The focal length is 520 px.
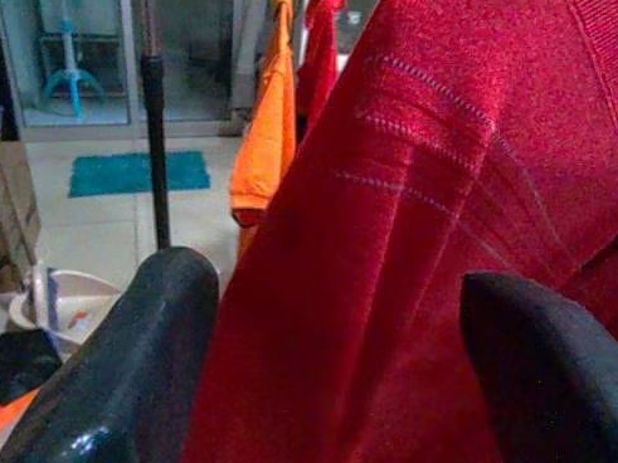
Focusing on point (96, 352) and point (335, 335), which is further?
point (335, 335)

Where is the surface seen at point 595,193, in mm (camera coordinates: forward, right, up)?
(146, 81, 11)

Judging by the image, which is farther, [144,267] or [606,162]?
[606,162]

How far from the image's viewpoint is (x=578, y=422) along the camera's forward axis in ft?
0.21

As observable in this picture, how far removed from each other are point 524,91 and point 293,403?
9.7 centimetres

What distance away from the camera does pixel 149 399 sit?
2.48 inches

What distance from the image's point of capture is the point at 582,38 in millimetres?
126

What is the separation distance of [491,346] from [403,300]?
34mm

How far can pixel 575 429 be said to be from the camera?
2.55 inches

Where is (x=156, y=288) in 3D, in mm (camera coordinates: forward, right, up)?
(79, -24, -9)

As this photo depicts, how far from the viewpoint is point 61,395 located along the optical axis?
60 mm

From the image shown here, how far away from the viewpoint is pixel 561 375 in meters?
0.07

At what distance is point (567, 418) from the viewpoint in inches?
2.63

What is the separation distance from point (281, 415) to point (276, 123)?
26.13 inches

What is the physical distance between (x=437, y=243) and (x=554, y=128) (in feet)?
0.15

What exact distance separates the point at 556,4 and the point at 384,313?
85 mm

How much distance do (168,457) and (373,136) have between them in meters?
0.08

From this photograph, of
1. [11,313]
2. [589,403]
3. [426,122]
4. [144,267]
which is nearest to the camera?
[589,403]

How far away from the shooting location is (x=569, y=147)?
13.5 cm

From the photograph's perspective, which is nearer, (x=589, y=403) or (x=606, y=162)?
(x=589, y=403)

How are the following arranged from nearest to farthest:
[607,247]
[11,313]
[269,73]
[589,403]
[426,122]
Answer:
[589,403] < [426,122] < [607,247] < [269,73] < [11,313]

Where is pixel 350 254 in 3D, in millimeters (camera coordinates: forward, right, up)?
(119, 10, -5)

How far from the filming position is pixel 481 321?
9.6 cm
